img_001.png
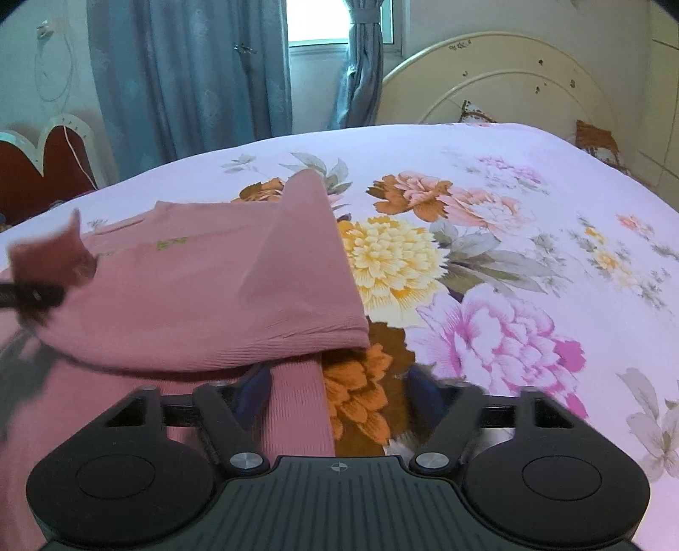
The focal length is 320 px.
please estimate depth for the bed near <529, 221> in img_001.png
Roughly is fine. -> 28 centimetres.
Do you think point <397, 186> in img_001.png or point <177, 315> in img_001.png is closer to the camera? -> Point <177, 315> in img_001.png.
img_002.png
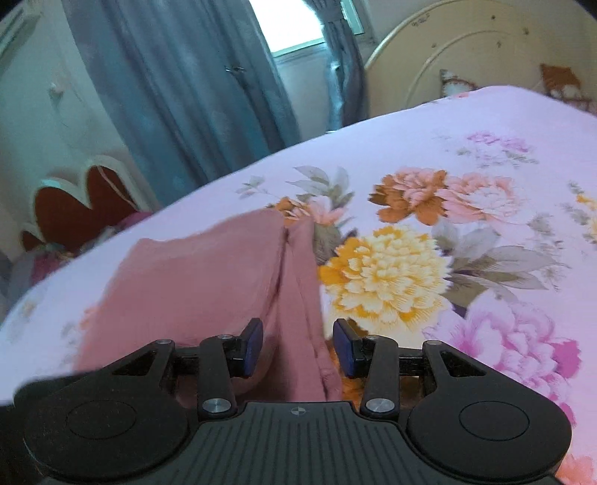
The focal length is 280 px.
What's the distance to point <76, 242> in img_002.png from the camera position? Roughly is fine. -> 148 centimetres.
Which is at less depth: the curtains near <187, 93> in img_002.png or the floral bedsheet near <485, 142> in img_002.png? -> The floral bedsheet.
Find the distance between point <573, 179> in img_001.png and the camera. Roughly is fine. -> 37 centimetres.
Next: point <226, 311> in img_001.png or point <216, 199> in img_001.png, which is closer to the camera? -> Point <226, 311> in img_001.png.
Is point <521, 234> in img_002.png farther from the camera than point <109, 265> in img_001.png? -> No.
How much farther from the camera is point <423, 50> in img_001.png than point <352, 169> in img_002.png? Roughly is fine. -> 66 centimetres.
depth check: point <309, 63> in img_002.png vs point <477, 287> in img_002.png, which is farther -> Point <309, 63> in img_002.png.
